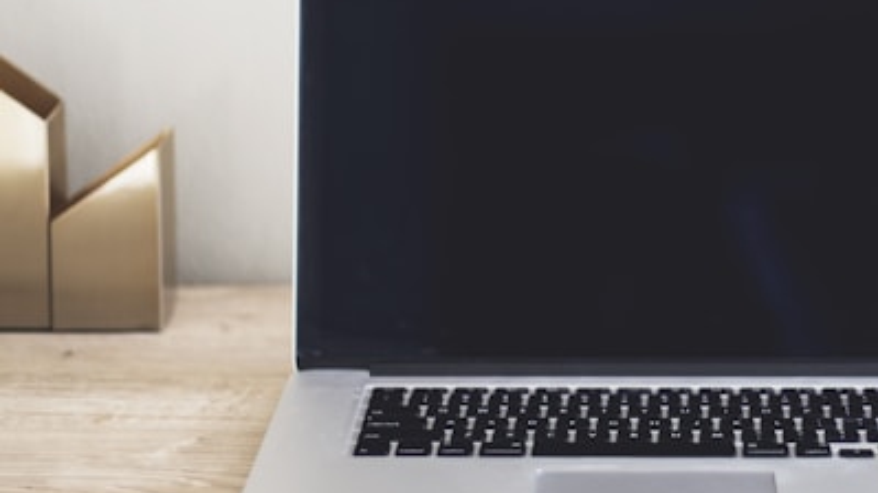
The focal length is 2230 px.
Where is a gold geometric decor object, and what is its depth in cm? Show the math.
Position in the image: (117, 245)
Opposite edges: (89, 326), (161, 133)
Apparent size = √((161 - 89)² + (326 - 133)²) = 206 px
True size ≈ 10.9 cm
Depth = focal length · true size / apparent size = 2230 · 10.9 / 206 = 118.0 cm
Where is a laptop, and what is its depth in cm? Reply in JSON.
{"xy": [659, 232], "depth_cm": 110.4}
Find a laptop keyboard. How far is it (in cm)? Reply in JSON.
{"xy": [656, 425], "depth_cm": 103.8}
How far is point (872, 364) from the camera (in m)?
1.098
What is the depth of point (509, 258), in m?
1.105
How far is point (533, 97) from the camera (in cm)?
110.0
